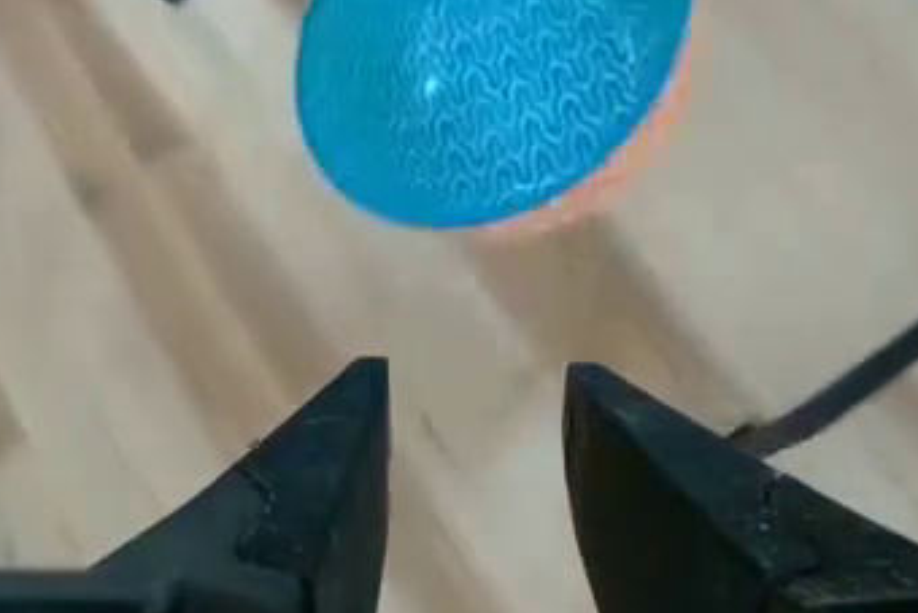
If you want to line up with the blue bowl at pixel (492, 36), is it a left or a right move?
right
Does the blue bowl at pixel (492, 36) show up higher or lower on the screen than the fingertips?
higher
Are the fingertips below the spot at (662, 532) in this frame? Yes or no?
no
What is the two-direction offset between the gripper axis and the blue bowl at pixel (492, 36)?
1.7 cm right, 2.1 cm up
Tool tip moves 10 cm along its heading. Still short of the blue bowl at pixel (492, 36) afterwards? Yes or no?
yes
